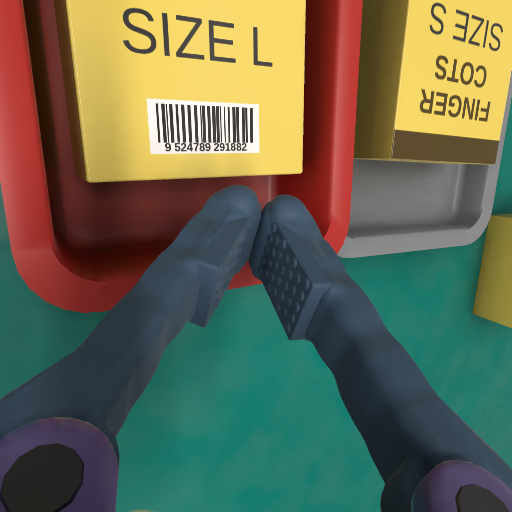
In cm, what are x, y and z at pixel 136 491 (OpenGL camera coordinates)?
(-7.7, -15.2, -25.6)

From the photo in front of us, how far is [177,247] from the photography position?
3.97 inches

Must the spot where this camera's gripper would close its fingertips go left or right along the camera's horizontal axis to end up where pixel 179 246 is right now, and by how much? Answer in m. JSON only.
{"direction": "left", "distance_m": 0.019}

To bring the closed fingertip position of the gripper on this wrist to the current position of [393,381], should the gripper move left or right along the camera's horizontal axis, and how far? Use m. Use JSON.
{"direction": "right", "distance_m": 0.029}

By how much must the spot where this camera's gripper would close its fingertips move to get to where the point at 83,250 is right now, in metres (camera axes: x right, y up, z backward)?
(-0.086, -0.008, -0.063)

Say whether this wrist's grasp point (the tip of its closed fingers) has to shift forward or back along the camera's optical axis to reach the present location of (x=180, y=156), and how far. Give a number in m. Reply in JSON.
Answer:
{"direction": "forward", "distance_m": 0.030}

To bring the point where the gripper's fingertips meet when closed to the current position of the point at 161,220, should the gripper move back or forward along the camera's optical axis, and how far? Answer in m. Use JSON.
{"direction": "forward", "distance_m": 0.083}

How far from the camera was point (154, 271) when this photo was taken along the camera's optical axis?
0.296ft

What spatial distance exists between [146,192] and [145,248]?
30 millimetres

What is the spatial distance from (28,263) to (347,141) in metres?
0.153

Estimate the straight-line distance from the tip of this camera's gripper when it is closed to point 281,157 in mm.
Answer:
66

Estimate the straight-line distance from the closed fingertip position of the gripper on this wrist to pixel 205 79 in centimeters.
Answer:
7.1

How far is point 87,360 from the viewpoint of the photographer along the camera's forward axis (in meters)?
0.068

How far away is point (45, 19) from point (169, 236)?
0.372ft

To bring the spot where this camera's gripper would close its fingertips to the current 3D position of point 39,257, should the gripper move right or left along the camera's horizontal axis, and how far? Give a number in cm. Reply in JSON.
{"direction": "left", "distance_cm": 7.9}

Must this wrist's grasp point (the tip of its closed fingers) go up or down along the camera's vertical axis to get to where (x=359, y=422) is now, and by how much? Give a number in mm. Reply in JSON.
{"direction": "down", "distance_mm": 48}

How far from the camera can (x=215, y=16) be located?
160 mm

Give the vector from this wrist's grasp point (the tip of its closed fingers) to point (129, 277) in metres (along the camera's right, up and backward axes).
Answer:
(-0.051, -0.019, -0.027)

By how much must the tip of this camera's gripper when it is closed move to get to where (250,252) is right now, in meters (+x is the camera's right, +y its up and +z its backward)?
(-0.001, -0.009, 0.003)

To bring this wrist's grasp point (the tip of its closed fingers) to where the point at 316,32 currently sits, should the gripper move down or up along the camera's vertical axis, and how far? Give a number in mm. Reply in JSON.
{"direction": "up", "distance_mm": 101}
